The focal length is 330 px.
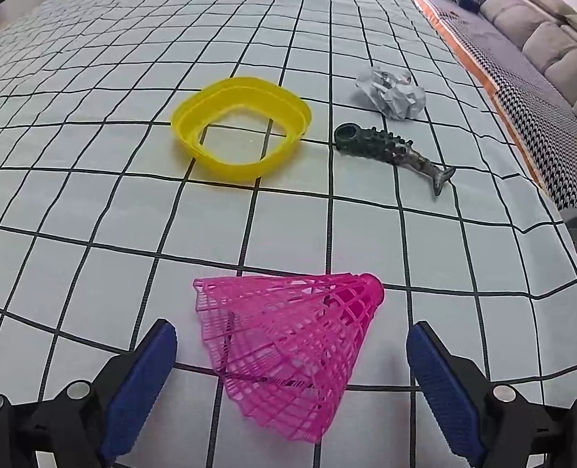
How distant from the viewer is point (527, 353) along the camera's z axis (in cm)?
12.7

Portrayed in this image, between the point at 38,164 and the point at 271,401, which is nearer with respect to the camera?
the point at 271,401

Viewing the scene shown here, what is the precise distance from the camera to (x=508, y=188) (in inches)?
7.58

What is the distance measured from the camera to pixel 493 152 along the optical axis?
0.703 feet

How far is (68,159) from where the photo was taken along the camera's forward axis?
17.4cm

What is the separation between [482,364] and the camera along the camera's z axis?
124 mm

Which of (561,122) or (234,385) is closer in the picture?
(234,385)

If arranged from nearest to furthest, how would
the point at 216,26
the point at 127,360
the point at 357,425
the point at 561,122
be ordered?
the point at 127,360, the point at 357,425, the point at 216,26, the point at 561,122

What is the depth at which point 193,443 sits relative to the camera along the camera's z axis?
0.101 meters

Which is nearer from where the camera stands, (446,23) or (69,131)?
(69,131)

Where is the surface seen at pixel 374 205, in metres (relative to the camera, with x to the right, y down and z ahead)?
(0.046, -0.015, 0.172)

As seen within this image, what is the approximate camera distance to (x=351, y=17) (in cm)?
35.1

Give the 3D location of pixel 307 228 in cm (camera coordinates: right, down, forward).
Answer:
(0.9, -0.3, 16.0)

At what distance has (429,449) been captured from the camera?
0.103 m

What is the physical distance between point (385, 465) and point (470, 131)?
237mm

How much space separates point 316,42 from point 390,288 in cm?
26.1

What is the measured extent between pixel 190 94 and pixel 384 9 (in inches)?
14.20

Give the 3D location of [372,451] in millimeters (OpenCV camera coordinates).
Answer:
(32, 82, 103)

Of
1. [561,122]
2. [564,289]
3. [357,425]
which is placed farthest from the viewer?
[561,122]

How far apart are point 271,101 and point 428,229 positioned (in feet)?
0.395

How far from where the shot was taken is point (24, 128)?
0.193m

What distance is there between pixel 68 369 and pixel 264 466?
88 mm

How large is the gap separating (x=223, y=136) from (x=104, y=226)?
0.087m
